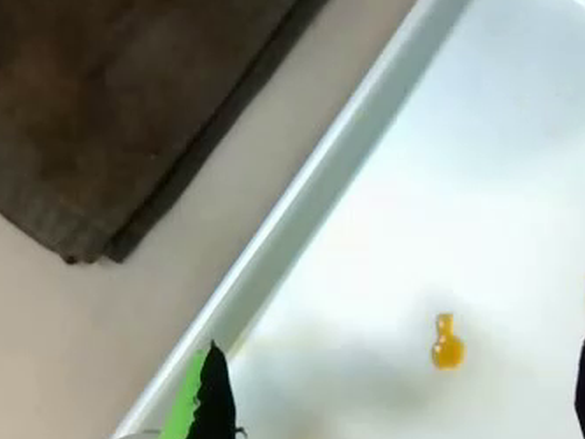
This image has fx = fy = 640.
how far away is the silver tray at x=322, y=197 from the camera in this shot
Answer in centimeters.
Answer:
24.0 centimeters.
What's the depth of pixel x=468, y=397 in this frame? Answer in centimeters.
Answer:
24.2 centimeters.
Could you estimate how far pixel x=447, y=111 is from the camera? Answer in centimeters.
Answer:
25.2 centimeters.
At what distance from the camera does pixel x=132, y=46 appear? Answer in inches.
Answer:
9.6 inches.
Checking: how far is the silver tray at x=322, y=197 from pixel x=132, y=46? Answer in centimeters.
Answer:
9.7 centimeters.
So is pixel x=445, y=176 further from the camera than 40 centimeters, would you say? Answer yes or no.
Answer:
No.
